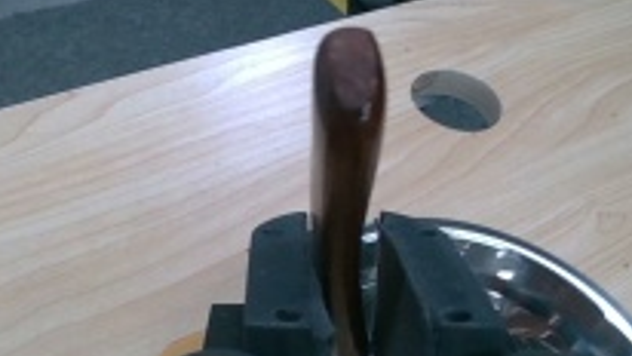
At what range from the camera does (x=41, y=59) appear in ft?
4.012

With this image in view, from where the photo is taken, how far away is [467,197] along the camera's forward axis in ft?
1.032

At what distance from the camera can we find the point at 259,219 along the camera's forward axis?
0.286 meters

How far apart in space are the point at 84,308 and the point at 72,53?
1.106 meters

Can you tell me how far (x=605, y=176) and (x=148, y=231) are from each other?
0.225m

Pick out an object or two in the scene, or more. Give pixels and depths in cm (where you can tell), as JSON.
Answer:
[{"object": "dark wooden spoon", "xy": [348, 108]}, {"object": "steel bowl", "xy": [602, 326], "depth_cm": 21.6}]

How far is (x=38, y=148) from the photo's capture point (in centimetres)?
29.3

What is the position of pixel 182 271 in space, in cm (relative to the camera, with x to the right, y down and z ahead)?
(-5.3, 3.7, 26.1)

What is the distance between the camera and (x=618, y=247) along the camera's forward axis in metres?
0.308

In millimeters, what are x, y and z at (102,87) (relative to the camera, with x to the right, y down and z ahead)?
(-106, -44, 328)

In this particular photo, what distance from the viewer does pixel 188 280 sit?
25.8cm

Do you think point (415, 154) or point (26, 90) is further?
point (26, 90)

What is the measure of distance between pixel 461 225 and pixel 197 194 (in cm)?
11.7

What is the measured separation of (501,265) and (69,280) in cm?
16.0

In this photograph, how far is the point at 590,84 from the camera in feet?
1.288

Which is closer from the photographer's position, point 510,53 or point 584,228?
point 584,228

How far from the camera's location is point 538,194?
0.324 m

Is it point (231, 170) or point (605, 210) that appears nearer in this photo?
point (231, 170)
